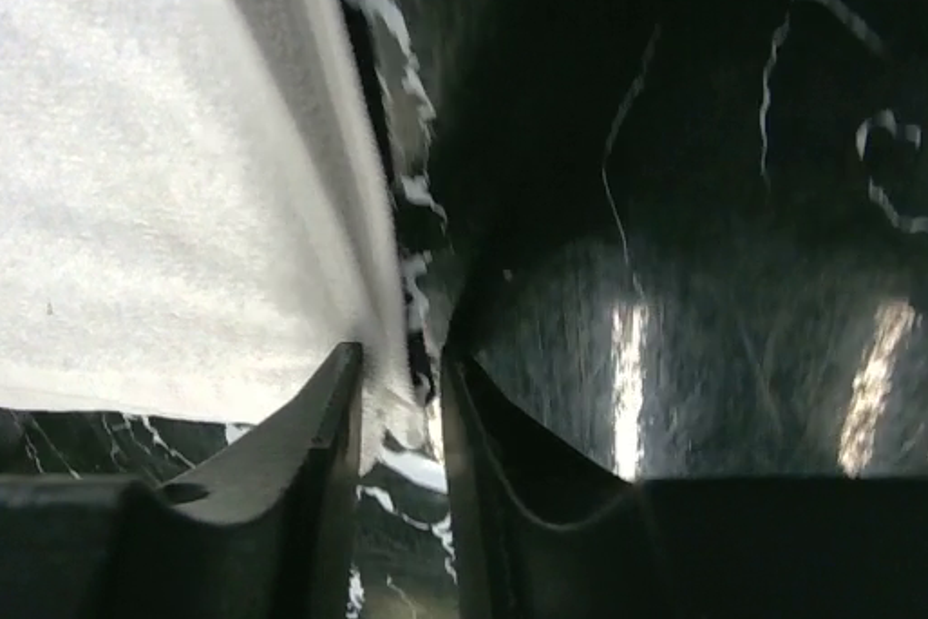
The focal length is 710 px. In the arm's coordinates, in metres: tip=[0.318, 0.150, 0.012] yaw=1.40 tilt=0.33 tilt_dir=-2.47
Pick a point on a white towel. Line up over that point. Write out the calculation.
White towel: pixel (105, 198)
Going straight down, the gripper lands at: (406, 346)
Error right in the picture ≈ -0.060 m
Error up in the picture ≈ 0.032 m
Picture right, in the arm's axes = (cos(yaw), sin(yaw)) = (cos(1.40), sin(1.40)) = (0.170, 0.985)
Picture up, in the arm's axes = (-sin(yaw), cos(yaw)) = (-0.985, 0.170)
Move = error right * picture right + error up * picture up = -0.060 * (0.170, 0.985) + 0.032 * (-0.985, 0.170) = (-0.042, -0.054) m
Target = tip + move = (0.318, 0.150) + (-0.042, -0.054) = (0.276, 0.096) m
Length of the move = sqrt((-0.042)^2 + (-0.054)^2) = 0.068 m
Lined up before moving (within 0.02 m)? 0.068 >= 0.02, so no
